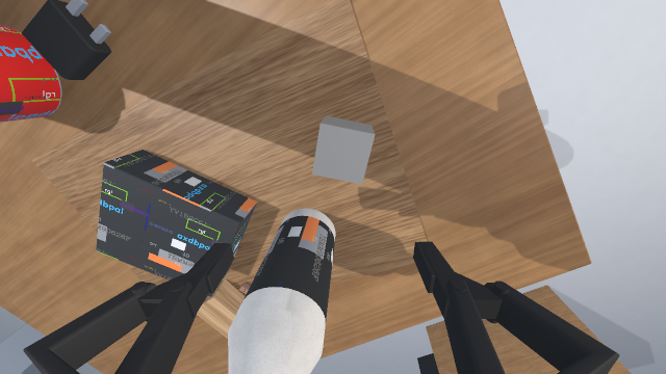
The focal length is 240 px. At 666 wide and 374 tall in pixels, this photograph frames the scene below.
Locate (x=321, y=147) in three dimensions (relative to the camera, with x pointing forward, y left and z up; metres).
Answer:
(0.182, 0.009, 0.030)

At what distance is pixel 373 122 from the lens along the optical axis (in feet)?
0.694

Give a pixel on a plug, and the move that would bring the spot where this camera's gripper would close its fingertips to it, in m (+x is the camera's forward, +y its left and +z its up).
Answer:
(68, 38), offset (0.066, 0.198, 0.145)

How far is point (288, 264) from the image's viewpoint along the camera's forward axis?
0.574ft

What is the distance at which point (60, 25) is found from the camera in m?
0.184

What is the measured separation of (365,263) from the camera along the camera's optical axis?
27.4cm

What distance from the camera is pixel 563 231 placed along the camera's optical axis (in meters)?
0.242

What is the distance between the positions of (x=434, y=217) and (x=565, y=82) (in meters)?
1.214

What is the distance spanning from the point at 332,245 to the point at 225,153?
13.5 cm

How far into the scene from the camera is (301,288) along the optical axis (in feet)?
0.522

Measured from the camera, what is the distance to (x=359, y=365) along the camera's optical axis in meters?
1.830

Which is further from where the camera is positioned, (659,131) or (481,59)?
(659,131)

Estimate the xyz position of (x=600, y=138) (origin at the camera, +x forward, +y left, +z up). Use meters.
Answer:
(1.067, -1.173, 0.212)

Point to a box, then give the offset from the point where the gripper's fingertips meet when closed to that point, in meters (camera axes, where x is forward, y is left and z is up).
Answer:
[165,215], offset (0.095, 0.143, 0.006)

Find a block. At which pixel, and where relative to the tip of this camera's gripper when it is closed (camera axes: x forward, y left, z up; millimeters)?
[222, 308], offset (158, 122, -107)

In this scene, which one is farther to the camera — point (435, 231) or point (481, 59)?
point (435, 231)

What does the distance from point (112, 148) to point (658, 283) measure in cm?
236.1

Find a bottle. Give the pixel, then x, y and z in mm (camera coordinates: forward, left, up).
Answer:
(286, 300), at (147, 28, -69)

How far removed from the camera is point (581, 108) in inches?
40.36

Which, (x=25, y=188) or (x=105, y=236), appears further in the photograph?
(x=25, y=188)

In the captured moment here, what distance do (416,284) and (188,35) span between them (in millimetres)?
330

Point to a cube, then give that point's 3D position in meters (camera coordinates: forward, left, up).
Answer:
[342, 150], at (0.182, -0.007, 0.028)
